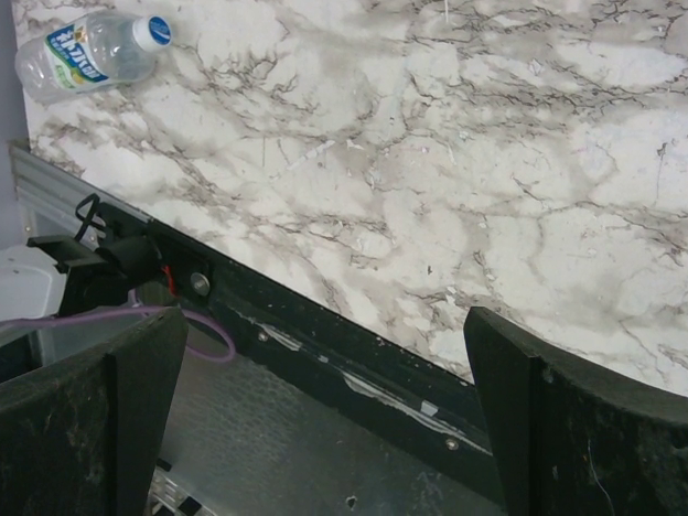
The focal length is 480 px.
[request] The white cap at 150,28 sits toward which compass direction, west or east, if this photo was taken with the camera level and looking south?
[reply] east
[request] Where should a text box go to avoid covering the blue-capped bottle at 95,55, left or right?
[reply] right
[request] If the left arm grips the white cap at 150,28 across its width and the right arm grips the blue-capped bottle at 95,55 the same way, which arm's gripper is open wider, right arm or left arm?
[reply] right arm
